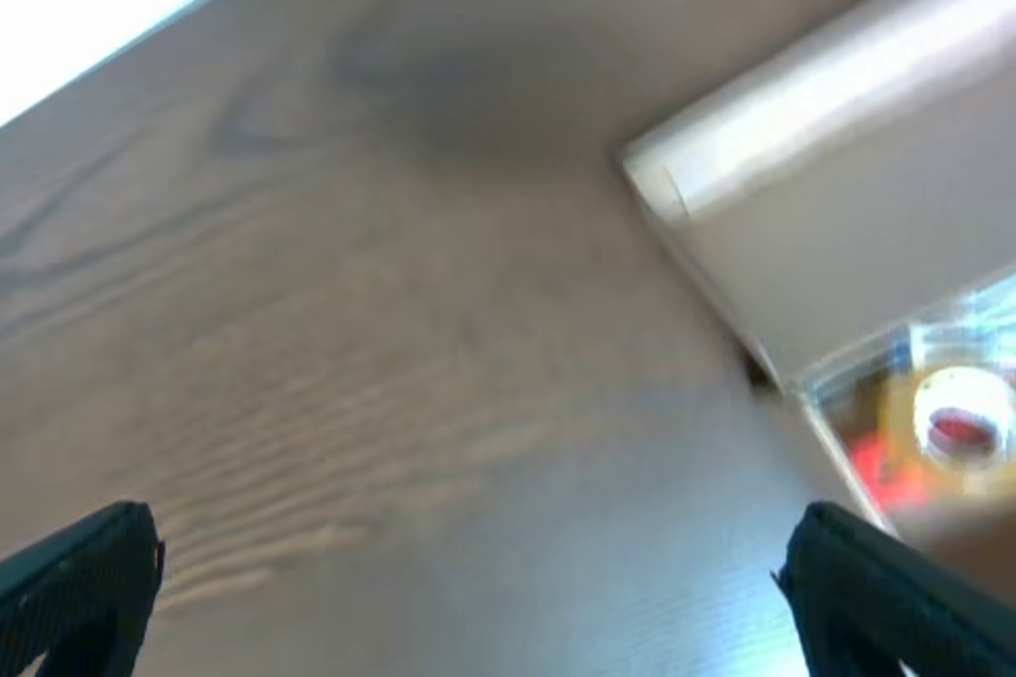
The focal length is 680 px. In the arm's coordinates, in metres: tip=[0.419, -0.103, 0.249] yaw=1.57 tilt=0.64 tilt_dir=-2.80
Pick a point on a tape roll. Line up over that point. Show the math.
Tape roll: pixel (965, 419)
Spot straight below the gripper: (581, 440)
Gap right in the image ≈ 0.174 m
Gap up in the image ≈ 0.014 m
Image right, in the arm's axes = (cos(yaw), sin(yaw)) = (cos(1.57), sin(1.57)) = (0.001, 1.000)
Image up, in the arm's axes = (-sin(yaw), cos(yaw)) = (-1.000, 0.001)
Move = gap right × image right + gap up × image up = 0.174 × (0.001, 1.000) + 0.014 × (-1.000, 0.001) = (-0.014, 0.174) m
New position = tip + move = (0.419, -0.103) + (-0.014, 0.174) = (0.405, 0.071) m
Length of the move = √((-0.014)² + 0.174²) = 0.175 m
Lined up before moving (within 0.02 m)? 0.175 ≥ 0.02, so no
